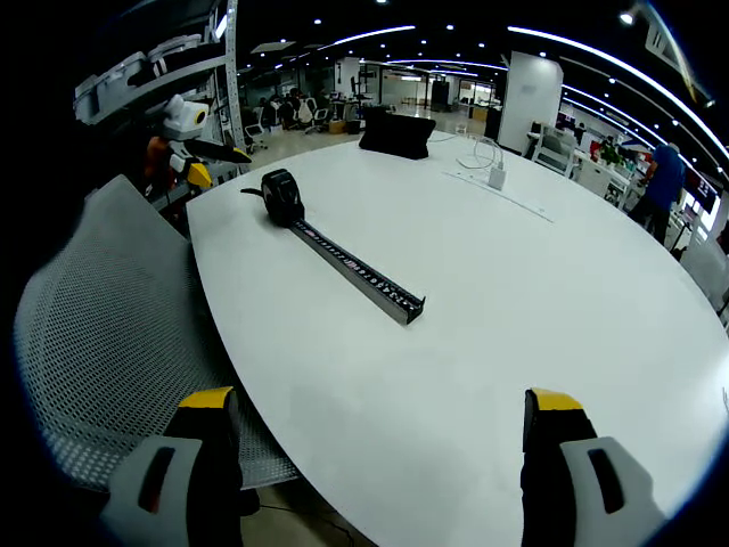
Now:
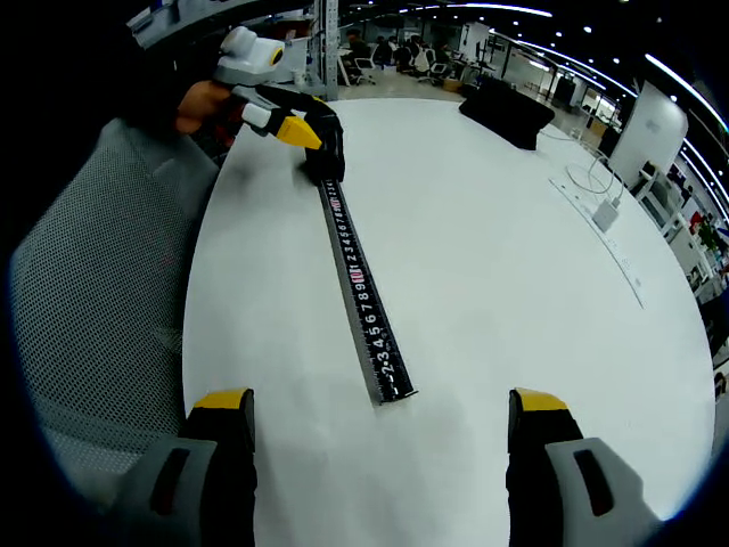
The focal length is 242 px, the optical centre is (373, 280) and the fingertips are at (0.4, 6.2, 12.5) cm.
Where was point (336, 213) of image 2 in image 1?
[314, 238]
